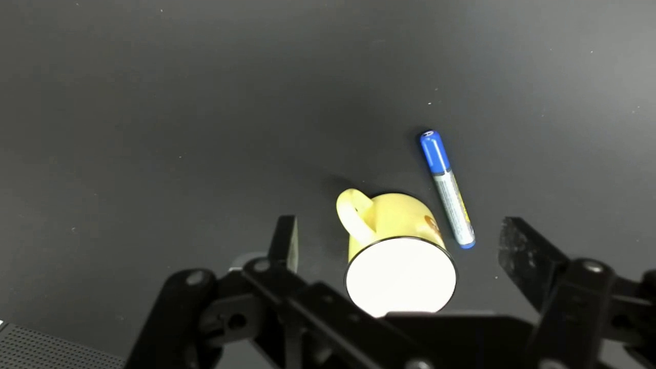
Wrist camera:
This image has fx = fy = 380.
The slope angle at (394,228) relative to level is 87°.
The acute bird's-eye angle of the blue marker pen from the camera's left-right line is 65°.
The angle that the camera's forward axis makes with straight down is 28°.
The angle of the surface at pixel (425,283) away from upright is 83°.
